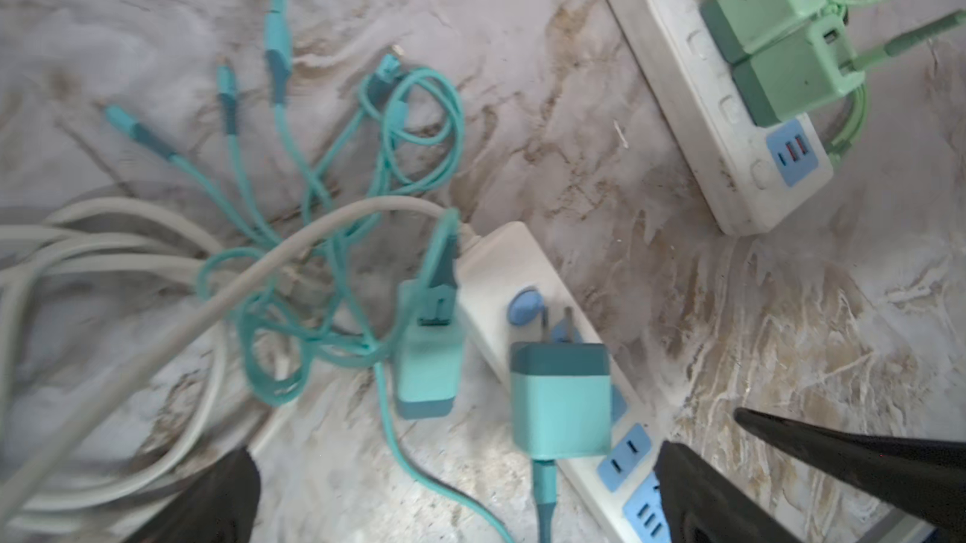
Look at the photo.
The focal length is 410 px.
**Looking at the image, is the long white power strip seen at column 758, row 174 situated on the gripper's left or right?**
right

**How far forward is the small power strip seen at column 505, row 264, measured from the fingertips along where the gripper points? A rough figure will do. Write numbers in words.**
eleven centimetres

**right of the claw: the small power strip seen at column 505, row 264?**
yes

**what's the forward distance to the long white power strip seen at column 758, row 174 from the fingertips along the approach axis
A rough figure will do. Write numbers in words.**
eighteen centimetres

